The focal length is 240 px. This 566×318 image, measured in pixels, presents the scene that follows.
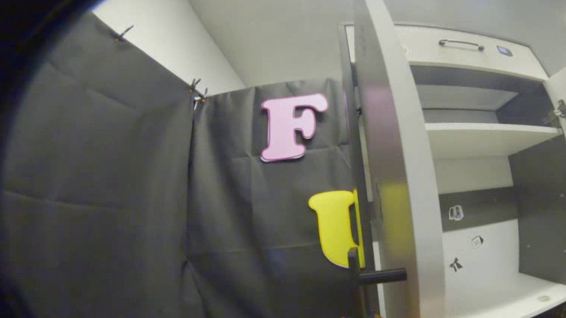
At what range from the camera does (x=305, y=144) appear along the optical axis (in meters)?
0.759

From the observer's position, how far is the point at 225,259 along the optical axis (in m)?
0.688

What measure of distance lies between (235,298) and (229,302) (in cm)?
3.0

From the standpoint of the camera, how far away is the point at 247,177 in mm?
762

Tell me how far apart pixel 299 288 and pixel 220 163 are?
520mm

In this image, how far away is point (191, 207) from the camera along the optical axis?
29.74 inches

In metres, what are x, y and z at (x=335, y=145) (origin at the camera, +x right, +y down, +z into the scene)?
(0.163, -0.048, 0.740)

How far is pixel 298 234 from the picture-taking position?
0.667 metres

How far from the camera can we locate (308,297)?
1.977 feet

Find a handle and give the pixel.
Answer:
[459, 43]

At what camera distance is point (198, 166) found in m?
0.789

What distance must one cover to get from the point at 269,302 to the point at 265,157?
0.518 metres

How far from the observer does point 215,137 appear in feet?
2.735

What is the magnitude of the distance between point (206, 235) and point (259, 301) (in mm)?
288

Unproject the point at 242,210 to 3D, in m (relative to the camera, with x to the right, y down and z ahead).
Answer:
(-0.131, 0.174, 0.731)
